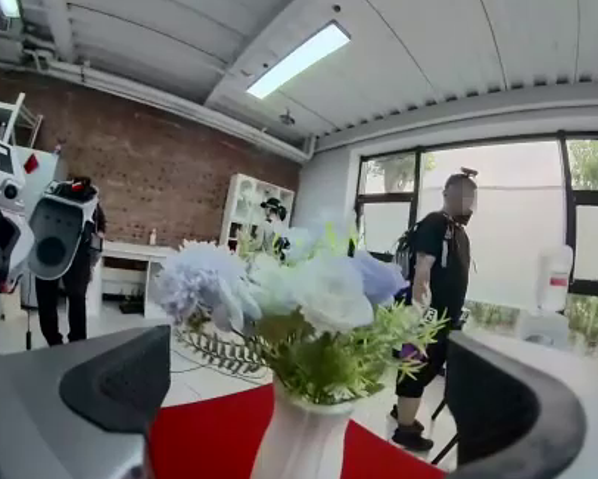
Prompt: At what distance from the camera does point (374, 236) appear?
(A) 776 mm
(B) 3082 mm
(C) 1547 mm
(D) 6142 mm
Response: (B) 3082 mm

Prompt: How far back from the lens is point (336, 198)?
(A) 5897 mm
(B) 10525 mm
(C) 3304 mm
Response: (C) 3304 mm

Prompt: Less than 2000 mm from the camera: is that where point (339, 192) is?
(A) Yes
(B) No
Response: (B) No

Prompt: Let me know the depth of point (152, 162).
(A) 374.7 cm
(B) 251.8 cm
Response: (B) 251.8 cm

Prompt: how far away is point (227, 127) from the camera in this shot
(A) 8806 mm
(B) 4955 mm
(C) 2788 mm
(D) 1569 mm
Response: (C) 2788 mm

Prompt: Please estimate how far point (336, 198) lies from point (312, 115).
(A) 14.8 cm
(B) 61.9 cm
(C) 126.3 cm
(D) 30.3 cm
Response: (C) 126.3 cm

